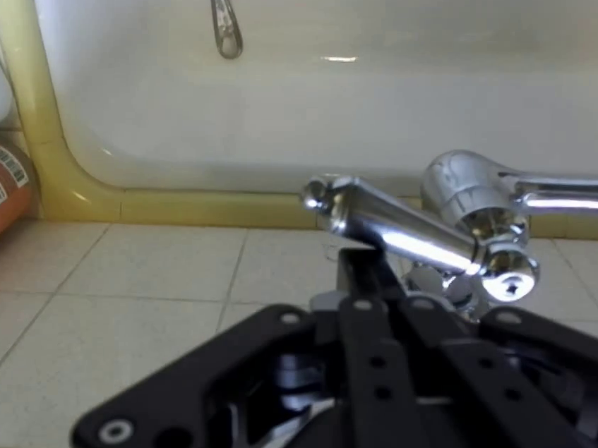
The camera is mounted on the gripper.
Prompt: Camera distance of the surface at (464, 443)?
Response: Approx. 87 mm.

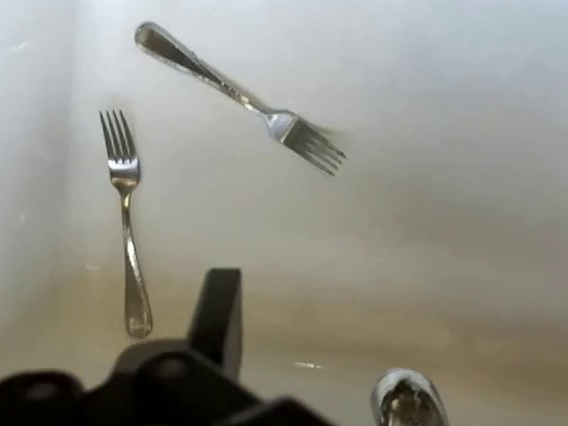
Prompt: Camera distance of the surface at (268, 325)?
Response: Approx. 680 mm.

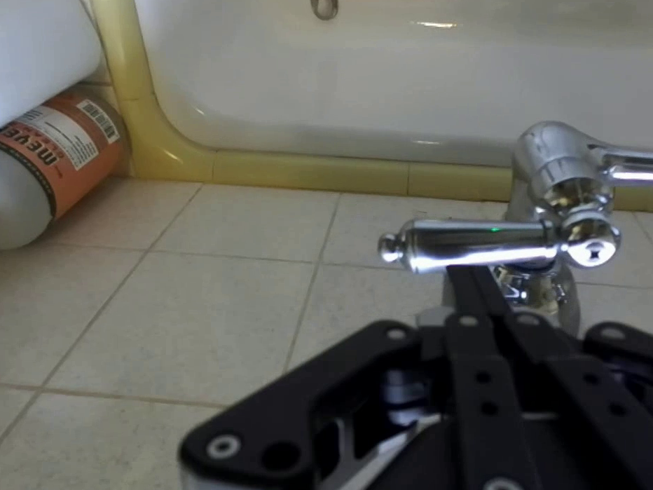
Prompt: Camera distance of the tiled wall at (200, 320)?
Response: Approx. 290 mm.

